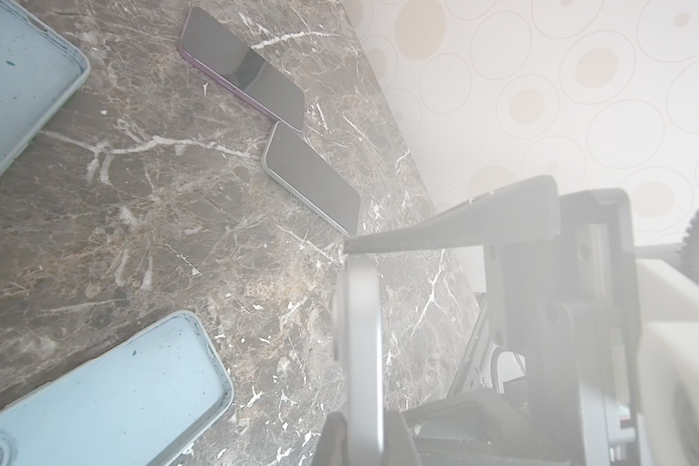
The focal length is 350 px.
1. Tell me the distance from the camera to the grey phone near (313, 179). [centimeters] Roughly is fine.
41
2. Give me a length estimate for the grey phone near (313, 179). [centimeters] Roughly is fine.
15
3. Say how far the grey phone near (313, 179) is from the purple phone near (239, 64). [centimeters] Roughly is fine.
14
